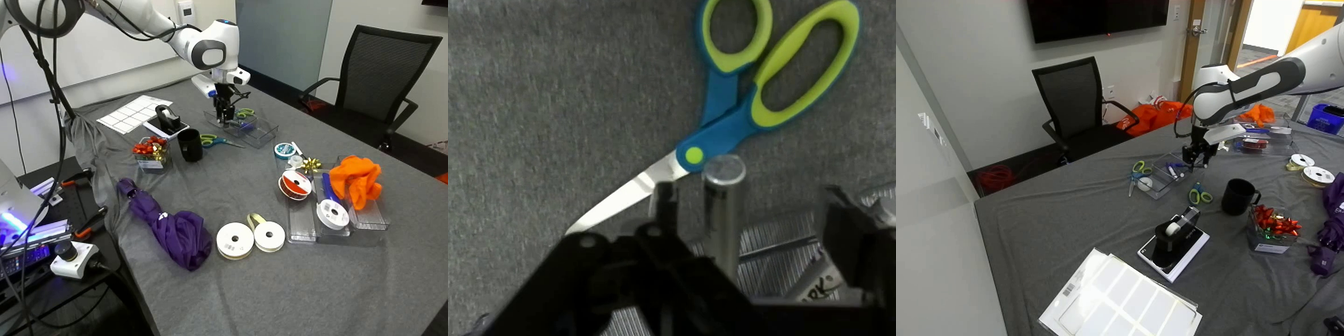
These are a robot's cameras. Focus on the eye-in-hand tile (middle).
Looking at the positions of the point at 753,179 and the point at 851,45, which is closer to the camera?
the point at 851,45

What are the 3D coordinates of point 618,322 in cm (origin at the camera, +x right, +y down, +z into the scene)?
(-3.5, 10.3, 27.9)

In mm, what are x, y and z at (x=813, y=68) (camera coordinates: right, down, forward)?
(81, -57, 237)

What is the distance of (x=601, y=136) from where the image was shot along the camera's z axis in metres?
0.247

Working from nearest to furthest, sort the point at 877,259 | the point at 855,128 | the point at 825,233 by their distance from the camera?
1. the point at 877,259
2. the point at 825,233
3. the point at 855,128

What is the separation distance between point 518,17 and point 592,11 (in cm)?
4.1

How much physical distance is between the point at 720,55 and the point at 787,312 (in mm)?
163

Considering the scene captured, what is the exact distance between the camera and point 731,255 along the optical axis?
0.566 feet

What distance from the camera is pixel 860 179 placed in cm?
25.6

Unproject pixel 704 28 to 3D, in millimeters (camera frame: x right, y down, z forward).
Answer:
(17, -75, 223)

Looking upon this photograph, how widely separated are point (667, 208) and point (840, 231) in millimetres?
63

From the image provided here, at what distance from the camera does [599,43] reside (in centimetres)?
23.4

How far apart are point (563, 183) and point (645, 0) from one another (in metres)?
0.116

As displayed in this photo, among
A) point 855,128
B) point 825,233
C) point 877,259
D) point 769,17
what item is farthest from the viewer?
point 855,128

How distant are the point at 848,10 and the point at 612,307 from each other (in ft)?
0.630

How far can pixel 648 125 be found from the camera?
24.6 cm

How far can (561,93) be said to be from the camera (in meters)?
0.240

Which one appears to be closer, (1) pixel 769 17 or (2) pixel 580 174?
(1) pixel 769 17

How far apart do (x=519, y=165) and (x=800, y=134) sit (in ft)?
0.553

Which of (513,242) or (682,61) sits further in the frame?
(513,242)

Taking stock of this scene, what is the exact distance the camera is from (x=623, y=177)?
25.4cm

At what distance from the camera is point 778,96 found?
241mm

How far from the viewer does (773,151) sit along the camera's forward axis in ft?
0.823
